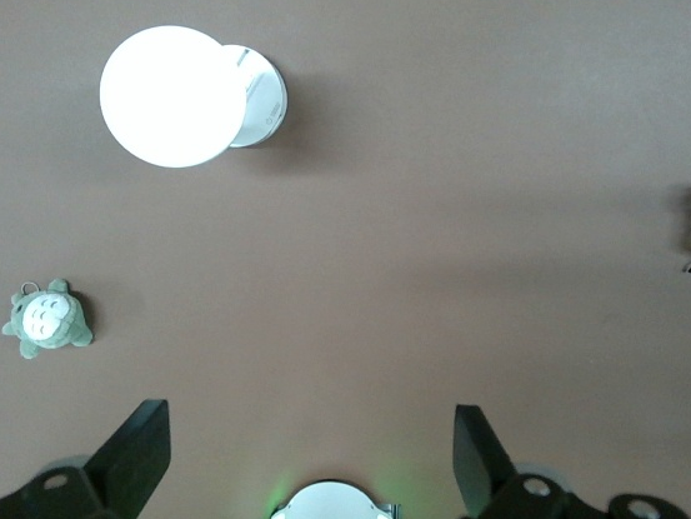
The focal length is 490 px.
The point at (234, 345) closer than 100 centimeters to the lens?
yes
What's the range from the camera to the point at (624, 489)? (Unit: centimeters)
73.3 centimeters
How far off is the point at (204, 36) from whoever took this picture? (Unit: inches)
15.4 inches
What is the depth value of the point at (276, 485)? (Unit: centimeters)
75.1 centimeters
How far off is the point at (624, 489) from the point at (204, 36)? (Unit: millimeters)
827 millimeters
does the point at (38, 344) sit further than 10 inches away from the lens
yes
